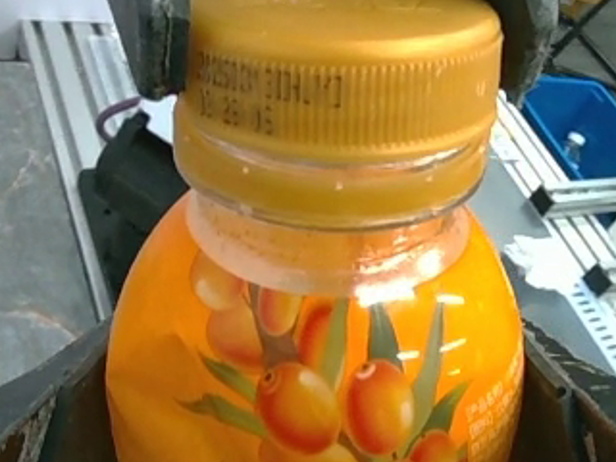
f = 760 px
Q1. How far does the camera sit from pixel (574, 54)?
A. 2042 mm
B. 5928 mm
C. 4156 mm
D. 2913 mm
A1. D

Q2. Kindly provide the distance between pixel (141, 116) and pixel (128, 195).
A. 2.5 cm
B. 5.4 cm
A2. B

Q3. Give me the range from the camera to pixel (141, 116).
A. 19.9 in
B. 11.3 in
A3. A

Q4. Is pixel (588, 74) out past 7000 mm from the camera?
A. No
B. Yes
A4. A

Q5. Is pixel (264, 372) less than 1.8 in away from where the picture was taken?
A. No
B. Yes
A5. A

